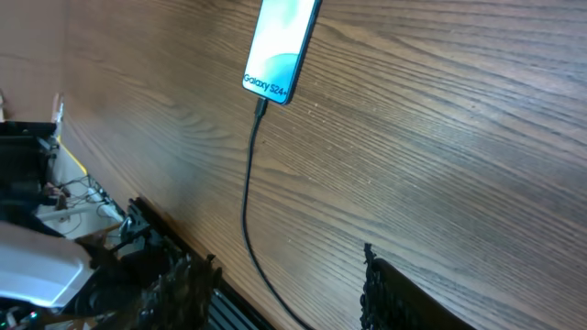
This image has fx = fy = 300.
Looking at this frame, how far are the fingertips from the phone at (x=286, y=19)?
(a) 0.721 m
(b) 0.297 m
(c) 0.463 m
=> b
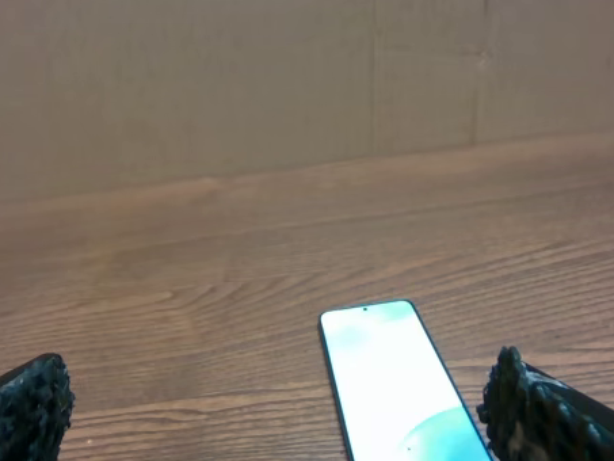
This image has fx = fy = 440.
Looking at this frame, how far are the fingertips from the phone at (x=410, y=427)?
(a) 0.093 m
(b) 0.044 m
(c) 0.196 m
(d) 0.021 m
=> c
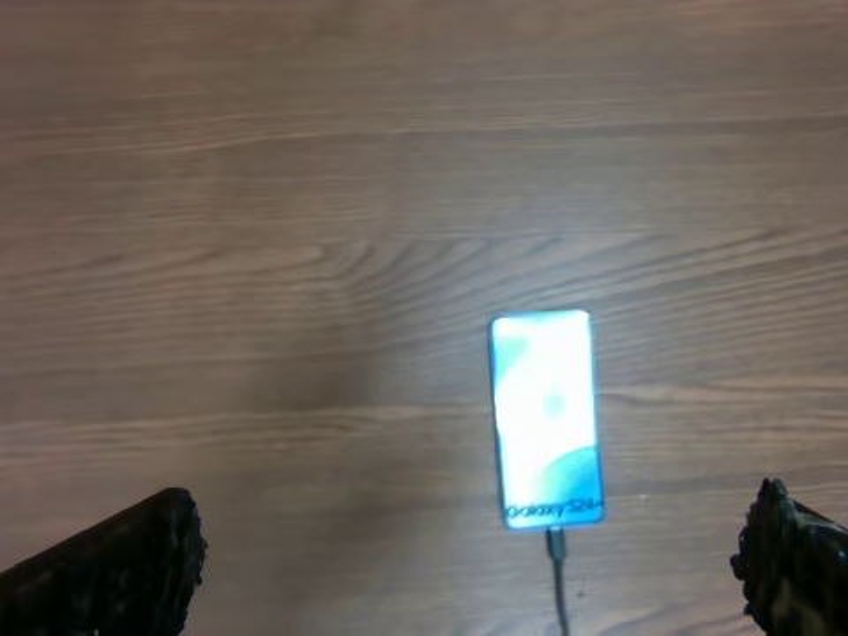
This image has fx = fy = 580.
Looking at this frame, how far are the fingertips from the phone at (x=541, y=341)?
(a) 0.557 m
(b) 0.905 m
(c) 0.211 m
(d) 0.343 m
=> d
